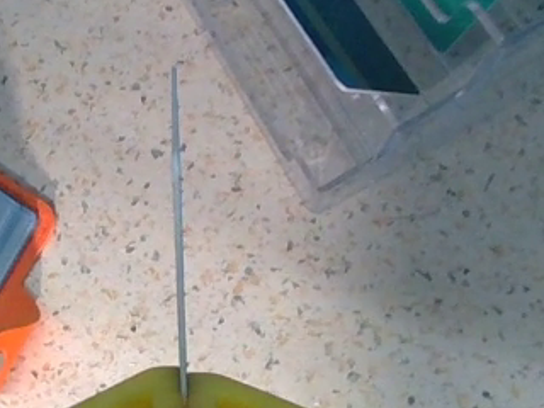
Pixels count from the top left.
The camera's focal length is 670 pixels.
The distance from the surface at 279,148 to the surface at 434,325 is 2.9 inches.
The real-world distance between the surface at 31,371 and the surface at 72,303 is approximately 1.1 inches.
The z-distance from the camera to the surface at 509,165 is 8.5 inches.
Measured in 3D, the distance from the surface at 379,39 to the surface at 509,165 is 2.2 inches.
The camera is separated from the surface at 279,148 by 8.9 inches.
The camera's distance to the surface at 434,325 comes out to 8.4 inches.
